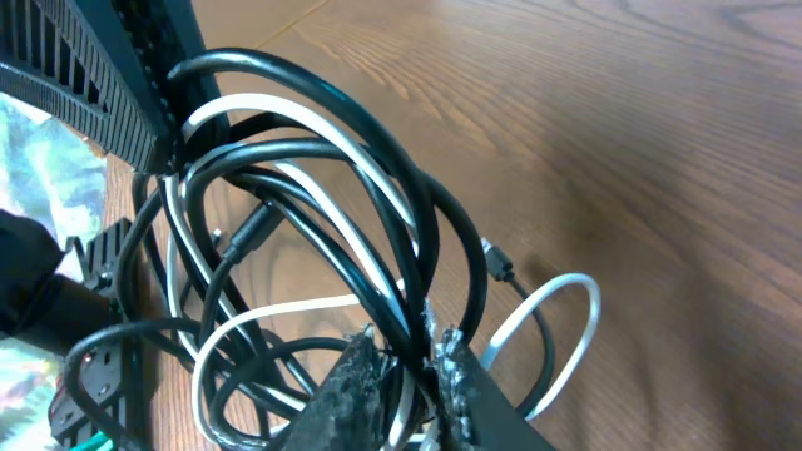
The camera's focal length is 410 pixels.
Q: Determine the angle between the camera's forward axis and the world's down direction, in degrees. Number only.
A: 45
